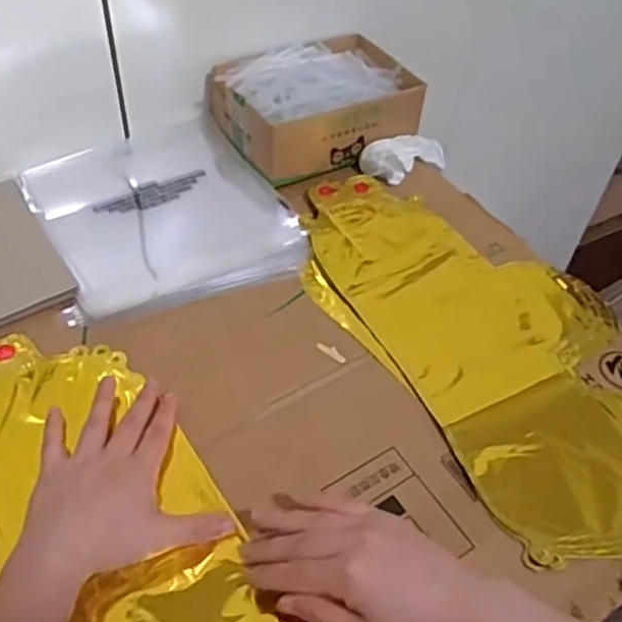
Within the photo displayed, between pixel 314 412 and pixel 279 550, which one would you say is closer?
pixel 279 550

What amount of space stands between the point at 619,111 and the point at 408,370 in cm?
103.1

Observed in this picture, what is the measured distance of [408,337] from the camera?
1.900 feet

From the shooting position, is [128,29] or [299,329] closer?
[299,329]

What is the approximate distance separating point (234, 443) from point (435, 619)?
0.189 metres

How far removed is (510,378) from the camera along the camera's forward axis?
55.8 centimetres

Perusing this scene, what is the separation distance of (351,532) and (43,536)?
184mm

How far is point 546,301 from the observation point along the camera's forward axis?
62.0cm

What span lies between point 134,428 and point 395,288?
0.830ft

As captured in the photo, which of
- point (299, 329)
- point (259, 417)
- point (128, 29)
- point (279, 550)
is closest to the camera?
point (279, 550)

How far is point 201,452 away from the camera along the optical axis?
500 millimetres

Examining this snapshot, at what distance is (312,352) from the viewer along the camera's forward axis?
22.35 inches

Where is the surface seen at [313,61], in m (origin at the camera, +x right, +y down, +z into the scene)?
(0.002, -0.252, 0.714)

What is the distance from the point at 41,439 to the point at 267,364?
17.7 cm

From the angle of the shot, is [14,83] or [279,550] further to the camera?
[14,83]

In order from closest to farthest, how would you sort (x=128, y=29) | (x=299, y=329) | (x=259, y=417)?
(x=259, y=417) < (x=299, y=329) < (x=128, y=29)

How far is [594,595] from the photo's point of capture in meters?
0.460

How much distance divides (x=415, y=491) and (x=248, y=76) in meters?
0.433

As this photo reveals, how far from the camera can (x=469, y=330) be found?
1.926 ft

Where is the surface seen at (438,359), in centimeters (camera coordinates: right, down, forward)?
(10.3, 4.0, 56.3)

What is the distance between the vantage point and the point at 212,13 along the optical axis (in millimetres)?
705

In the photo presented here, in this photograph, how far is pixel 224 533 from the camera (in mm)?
459

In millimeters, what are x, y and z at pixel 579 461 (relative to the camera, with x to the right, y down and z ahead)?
(199, 112, 516)
